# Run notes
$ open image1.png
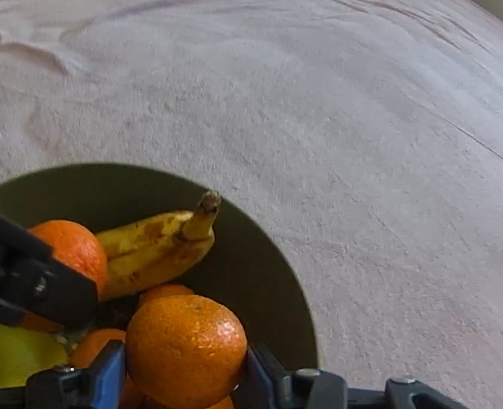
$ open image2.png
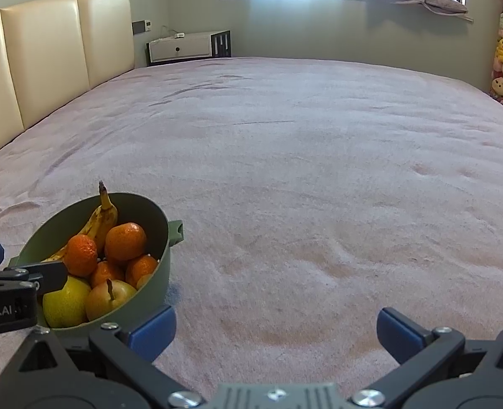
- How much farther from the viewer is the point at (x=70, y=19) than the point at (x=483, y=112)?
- The depth of the point at (x=70, y=19) exceeds that of the point at (x=483, y=112) by 20.5 cm.
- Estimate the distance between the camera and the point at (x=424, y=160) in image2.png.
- The distance from the camera to the point at (x=424, y=160) in image2.png is 54.9 cm.
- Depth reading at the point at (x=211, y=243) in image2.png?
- The point at (x=211, y=243) in image2.png has a depth from the camera of 40.2 cm.
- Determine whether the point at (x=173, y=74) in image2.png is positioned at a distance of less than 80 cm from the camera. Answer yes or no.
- no
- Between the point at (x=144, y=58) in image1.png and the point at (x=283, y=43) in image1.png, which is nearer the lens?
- The point at (x=283, y=43) in image1.png and the point at (x=144, y=58) in image1.png differ in depth, and the closer of them is the point at (x=144, y=58) in image1.png.
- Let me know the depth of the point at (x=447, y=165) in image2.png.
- The camera sees the point at (x=447, y=165) in image2.png at a depth of 53.5 cm.
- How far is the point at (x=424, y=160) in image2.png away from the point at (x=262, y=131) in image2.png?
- Taking depth into account, the point at (x=424, y=160) in image2.png and the point at (x=262, y=131) in image2.png are 35.4 cm apart.
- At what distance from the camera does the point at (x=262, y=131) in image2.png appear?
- The camera's distance to the point at (x=262, y=131) in image2.png comes out to 69.0 cm.
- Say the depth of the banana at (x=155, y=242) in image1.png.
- The z-distance from the camera to the banana at (x=155, y=242) in image1.png is 20.7 cm.
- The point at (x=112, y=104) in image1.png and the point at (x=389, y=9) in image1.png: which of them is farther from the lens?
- From the camera's viewpoint, the farther of the point at (x=112, y=104) in image1.png and the point at (x=389, y=9) in image1.png is the point at (x=389, y=9) in image1.png.
